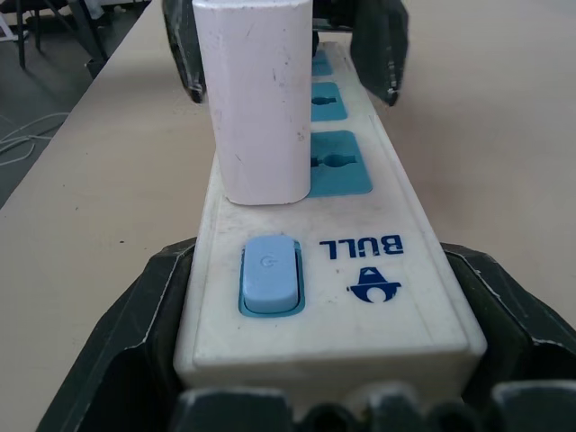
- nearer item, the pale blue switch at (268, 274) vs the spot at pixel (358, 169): pale blue switch at (268, 274)
